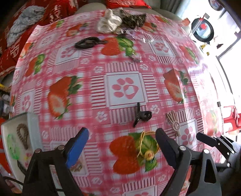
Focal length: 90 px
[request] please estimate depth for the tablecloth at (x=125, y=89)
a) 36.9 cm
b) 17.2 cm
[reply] b
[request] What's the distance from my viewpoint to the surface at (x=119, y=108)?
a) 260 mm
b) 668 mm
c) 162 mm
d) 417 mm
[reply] c
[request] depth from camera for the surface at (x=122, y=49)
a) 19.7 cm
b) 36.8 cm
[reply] a
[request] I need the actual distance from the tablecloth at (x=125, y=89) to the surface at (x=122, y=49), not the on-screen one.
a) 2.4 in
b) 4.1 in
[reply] b
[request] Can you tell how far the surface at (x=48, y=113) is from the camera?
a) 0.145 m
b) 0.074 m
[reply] a
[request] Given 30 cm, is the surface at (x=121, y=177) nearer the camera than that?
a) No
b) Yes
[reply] b
